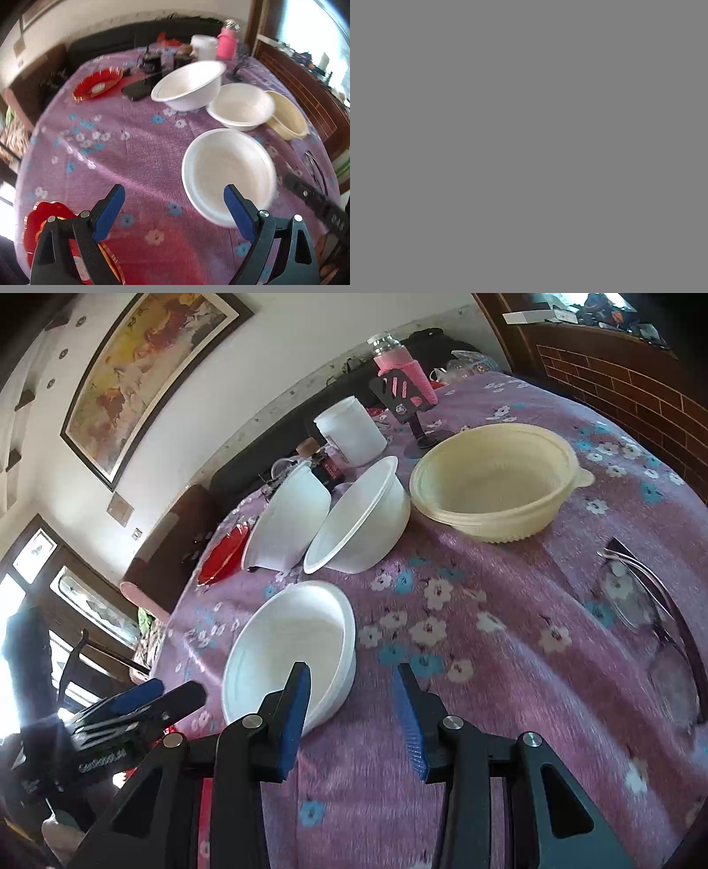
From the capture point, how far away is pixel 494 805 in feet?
0.32

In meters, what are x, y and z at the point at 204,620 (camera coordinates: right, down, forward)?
(-0.258, 0.038, 0.432)

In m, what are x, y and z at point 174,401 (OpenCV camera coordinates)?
(-1.222, -1.370, 1.214)

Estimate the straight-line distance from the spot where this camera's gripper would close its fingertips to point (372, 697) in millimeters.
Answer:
63

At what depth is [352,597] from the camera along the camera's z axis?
250 mm

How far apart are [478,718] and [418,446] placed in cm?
36.6

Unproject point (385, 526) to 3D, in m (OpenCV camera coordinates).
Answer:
(0.028, -0.056, 0.205)

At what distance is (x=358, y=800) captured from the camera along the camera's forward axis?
139 mm

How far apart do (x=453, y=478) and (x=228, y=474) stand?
174.8cm

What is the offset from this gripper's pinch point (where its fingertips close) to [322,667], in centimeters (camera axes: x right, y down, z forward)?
(-2.3, 1.8, 8.4)

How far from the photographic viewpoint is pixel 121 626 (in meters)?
2.47

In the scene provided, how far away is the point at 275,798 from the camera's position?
165mm

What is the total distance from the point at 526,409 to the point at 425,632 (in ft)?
1.14

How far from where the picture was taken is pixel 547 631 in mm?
129

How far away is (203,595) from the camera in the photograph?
19.71 inches

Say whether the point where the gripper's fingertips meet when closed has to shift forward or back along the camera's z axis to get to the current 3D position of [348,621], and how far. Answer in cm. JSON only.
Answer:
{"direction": "forward", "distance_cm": 4.1}

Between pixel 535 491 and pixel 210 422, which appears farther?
pixel 210 422

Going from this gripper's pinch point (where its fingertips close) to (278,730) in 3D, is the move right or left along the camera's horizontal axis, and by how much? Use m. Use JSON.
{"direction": "left", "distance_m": 0.023}

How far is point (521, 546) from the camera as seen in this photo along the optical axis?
0.566ft

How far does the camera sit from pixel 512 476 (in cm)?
21.1

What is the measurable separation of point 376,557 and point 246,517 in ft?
1.82

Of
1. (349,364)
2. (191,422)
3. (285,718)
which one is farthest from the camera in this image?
(191,422)

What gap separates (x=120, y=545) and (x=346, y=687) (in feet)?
10.71

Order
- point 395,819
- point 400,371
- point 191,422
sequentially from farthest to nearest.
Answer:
point 191,422 → point 400,371 → point 395,819

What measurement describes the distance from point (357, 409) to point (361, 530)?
0.30 meters

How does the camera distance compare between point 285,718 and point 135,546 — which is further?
point 135,546

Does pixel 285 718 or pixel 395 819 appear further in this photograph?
pixel 395 819
